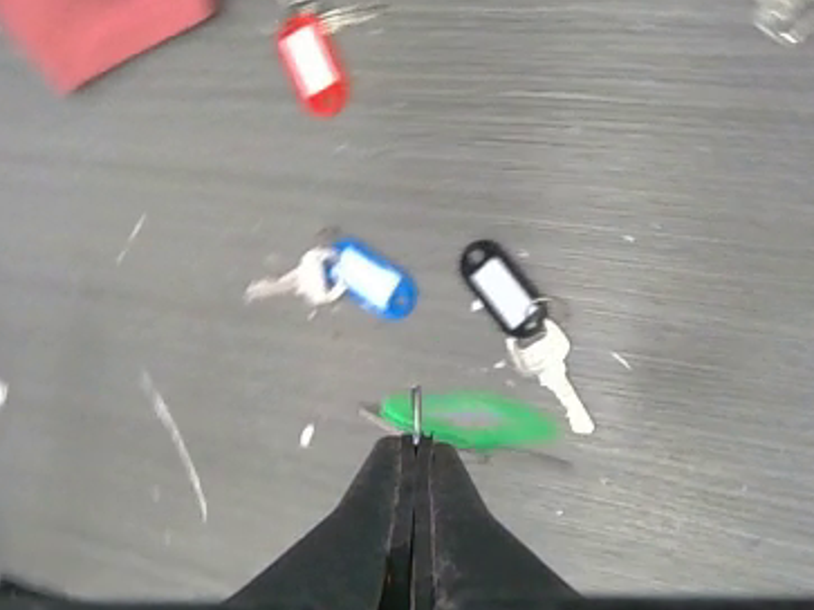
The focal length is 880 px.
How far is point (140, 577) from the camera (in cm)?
45.3
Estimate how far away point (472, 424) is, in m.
0.390
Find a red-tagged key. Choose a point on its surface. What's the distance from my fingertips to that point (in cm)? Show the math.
Where the fingertips would meet: pixel (414, 456), depth ≈ 14.9 cm
Red-tagged key: pixel (308, 54), depth ≈ 40.3 cm
Ahead = object depth − fingertip depth = 40.3 − 14.9 = 25.4 cm
Right of the fingertips ≈ -5.2 cm
Down from the fingertips ≈ -15.3 cm
Total distance = √(ahead² + right² + down²) = √(25.4² + (-5.2)² + (-15.3)²) = 30.1 cm
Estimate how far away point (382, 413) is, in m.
0.404
